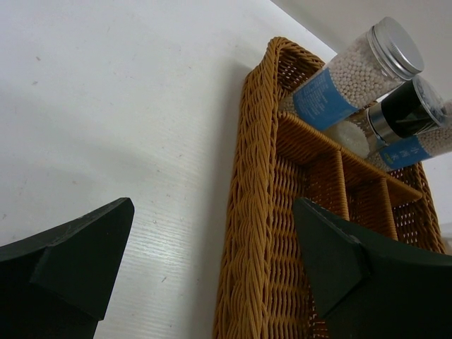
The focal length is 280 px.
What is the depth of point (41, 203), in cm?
18.8
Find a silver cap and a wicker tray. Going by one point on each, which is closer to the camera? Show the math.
Silver cap: at (393, 46), depth ≈ 22.3 cm
Wicker tray: at (286, 160), depth ≈ 32.5 cm
Compare the depths: 22.3 < 32.5
Closer to the camera: silver cap
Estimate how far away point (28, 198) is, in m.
0.18
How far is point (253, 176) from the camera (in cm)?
23.7
